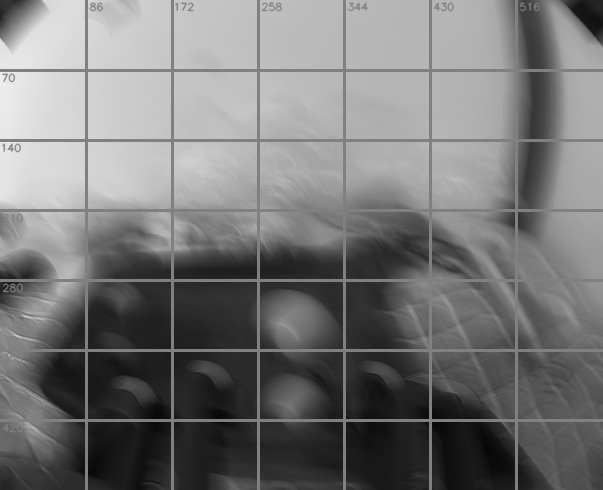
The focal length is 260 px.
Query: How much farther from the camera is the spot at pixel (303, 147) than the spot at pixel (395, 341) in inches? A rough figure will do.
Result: 5 inches
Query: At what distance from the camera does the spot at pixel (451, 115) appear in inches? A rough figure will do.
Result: 13 inches
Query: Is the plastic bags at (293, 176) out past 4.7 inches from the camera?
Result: yes
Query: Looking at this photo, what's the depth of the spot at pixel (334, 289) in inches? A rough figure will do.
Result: 9 inches
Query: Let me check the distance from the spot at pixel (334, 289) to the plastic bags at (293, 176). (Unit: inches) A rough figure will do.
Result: 6 inches
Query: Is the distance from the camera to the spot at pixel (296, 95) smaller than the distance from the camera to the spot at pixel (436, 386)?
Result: no
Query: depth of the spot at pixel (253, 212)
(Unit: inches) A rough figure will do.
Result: 13 inches
